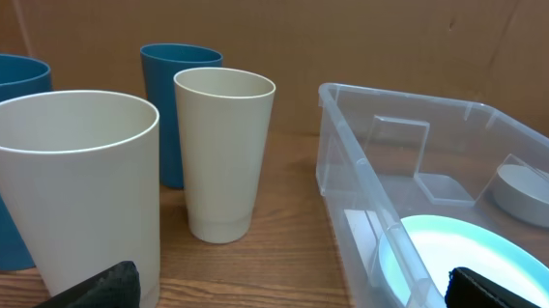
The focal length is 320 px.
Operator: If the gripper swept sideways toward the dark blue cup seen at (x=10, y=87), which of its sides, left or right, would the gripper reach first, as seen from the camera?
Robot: right
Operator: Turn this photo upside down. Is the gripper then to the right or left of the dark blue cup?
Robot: left
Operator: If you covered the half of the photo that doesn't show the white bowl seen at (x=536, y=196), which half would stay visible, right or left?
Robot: right
